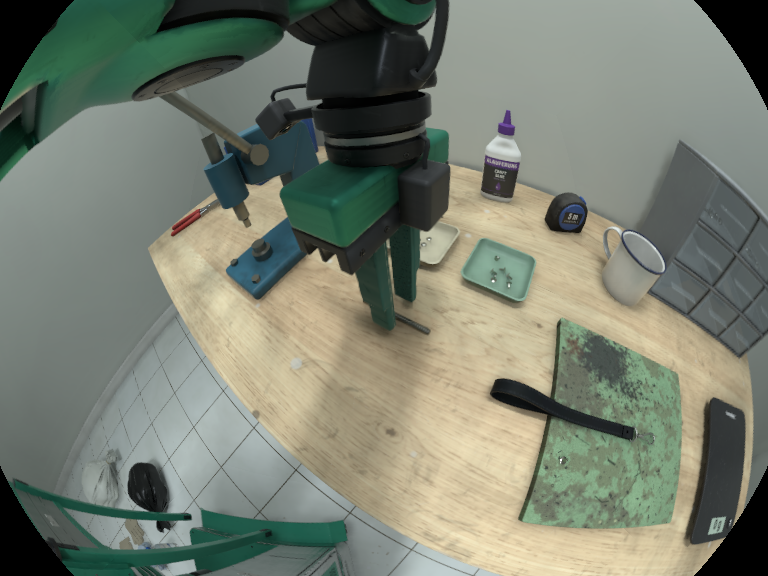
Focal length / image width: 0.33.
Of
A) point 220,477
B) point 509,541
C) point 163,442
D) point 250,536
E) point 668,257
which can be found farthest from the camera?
point 163,442

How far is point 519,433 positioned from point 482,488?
0.209 ft

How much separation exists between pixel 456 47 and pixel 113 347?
239.1 centimetres

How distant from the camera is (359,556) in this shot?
60.6 cm

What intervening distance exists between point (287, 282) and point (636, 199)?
68.2 centimetres

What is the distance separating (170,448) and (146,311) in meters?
0.98

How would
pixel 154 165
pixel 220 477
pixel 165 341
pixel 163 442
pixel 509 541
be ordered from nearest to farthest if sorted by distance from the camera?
pixel 509 541, pixel 220 477, pixel 163 442, pixel 154 165, pixel 165 341

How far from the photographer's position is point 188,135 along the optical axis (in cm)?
109.2

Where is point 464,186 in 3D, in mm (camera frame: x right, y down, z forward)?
(164, -207, 474)

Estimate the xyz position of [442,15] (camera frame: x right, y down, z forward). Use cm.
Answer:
(2.5, -11.8, 6.2)

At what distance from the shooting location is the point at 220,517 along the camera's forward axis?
23.03 inches

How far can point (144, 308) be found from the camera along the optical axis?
49.19 inches

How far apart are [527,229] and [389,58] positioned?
38.0cm

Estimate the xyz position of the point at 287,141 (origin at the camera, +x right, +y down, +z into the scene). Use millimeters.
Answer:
(-130, -198, 289)

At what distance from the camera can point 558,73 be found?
0.27m

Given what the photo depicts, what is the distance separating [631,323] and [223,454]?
1532 mm

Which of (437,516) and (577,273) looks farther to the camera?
(577,273)

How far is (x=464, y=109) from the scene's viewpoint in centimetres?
43.7

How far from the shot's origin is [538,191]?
17.84 inches

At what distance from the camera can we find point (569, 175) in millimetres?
397

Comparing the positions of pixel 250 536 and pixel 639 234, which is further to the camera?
pixel 250 536

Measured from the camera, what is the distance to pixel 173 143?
1.03 meters

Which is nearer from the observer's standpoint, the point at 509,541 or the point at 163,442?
the point at 509,541
